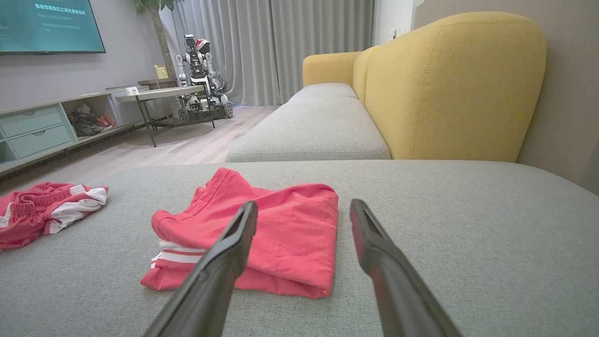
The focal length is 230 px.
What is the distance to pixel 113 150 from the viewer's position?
6.968 ft

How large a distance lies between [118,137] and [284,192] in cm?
300.0

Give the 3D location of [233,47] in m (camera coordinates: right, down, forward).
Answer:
(-1.010, -1.843, 3.522)

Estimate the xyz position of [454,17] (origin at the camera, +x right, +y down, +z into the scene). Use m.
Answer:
(0.362, -0.355, 0.530)

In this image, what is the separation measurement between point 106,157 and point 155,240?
2.167 m

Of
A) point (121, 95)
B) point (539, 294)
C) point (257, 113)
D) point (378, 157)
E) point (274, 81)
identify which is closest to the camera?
point (539, 294)

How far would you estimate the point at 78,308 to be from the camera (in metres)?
0.242

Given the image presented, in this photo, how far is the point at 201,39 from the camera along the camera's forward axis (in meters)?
3.306

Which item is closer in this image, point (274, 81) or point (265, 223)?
point (265, 223)

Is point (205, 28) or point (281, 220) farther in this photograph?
point (205, 28)

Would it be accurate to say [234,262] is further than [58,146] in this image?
No

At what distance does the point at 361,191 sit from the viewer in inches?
15.18

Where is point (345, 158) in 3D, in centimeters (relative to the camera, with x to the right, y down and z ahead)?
(14.2, -3.0, 72.2)

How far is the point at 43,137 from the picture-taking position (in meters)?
1.687

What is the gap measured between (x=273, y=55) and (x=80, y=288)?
3.722 m

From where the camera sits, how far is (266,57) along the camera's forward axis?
3.521 m

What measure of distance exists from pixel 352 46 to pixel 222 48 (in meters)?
1.952

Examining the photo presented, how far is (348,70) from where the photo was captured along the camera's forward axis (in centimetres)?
251.6

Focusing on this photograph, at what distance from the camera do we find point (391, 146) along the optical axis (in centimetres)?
75.1

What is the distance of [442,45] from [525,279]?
1.639ft

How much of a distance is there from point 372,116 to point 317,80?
1.738 meters

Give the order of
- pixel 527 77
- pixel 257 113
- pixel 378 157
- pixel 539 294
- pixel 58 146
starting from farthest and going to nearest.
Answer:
pixel 257 113, pixel 58 146, pixel 378 157, pixel 527 77, pixel 539 294

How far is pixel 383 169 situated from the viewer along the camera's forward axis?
17.99 inches
